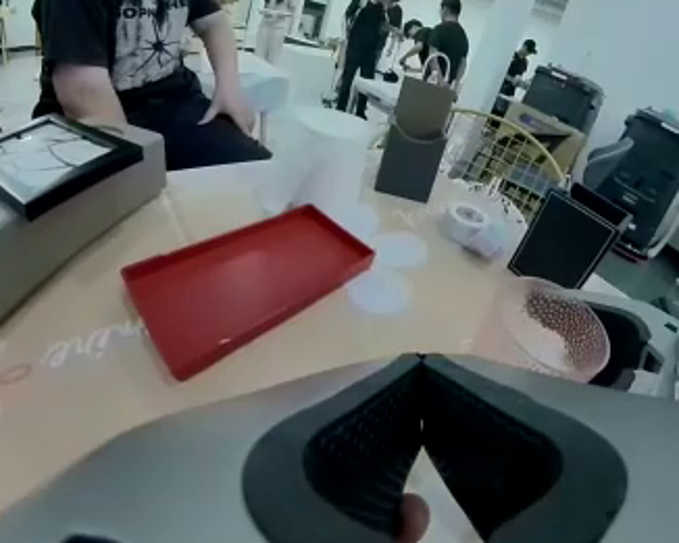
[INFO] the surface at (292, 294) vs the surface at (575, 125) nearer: The surface at (292, 294).
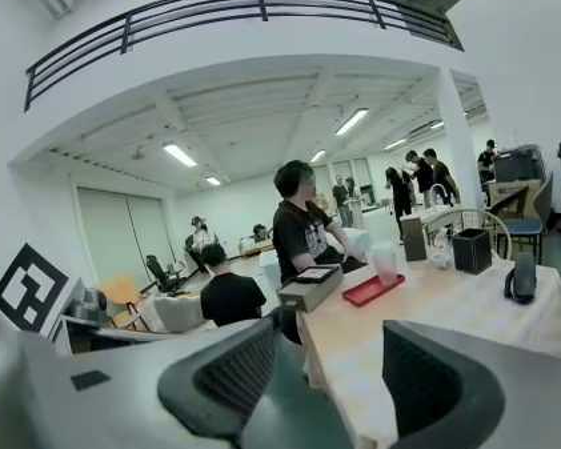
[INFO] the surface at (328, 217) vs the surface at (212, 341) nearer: The surface at (212, 341).
